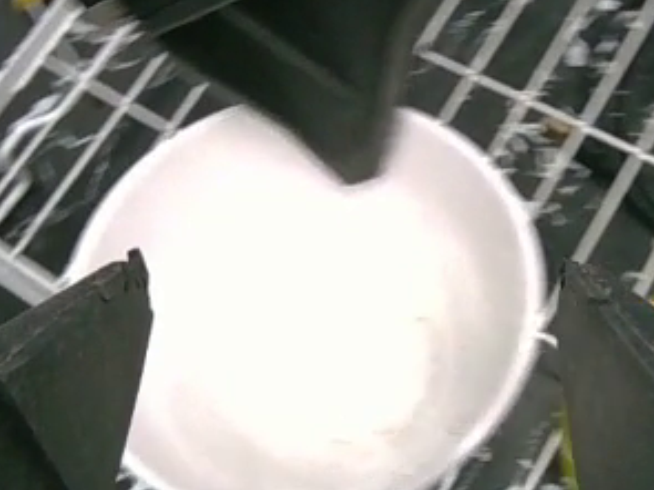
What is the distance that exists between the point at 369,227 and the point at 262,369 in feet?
0.16

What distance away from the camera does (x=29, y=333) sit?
11.1 cm

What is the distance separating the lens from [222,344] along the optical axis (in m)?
0.26

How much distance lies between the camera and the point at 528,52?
1.482ft

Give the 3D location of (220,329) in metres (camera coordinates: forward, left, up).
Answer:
(0.265, 0.028, -0.022)

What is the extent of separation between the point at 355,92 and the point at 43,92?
0.32 meters

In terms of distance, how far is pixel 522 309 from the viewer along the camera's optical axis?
0.731ft

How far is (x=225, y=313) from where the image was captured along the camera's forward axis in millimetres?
266

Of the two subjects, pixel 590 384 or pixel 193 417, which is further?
pixel 193 417

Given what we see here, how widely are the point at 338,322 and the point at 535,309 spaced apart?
0.211 feet

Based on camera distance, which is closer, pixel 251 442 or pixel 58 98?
pixel 251 442

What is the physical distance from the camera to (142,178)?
24.7 centimetres

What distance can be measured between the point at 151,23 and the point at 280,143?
65 millimetres

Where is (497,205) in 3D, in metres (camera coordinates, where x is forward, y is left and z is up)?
(0.234, -0.042, 0.010)

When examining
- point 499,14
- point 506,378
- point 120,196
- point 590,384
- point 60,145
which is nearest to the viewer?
point 590,384

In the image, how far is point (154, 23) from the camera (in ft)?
0.65

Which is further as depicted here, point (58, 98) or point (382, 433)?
point (58, 98)

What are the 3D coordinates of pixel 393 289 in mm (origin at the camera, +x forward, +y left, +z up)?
(264, -19, -12)

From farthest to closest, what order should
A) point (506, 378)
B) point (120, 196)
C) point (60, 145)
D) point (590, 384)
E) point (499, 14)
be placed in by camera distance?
1. point (60, 145)
2. point (499, 14)
3. point (120, 196)
4. point (506, 378)
5. point (590, 384)

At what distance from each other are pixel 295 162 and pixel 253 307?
4.1cm

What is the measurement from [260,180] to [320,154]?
0.02m

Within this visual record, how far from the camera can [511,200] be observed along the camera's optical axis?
0.23 m

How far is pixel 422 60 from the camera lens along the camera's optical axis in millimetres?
464
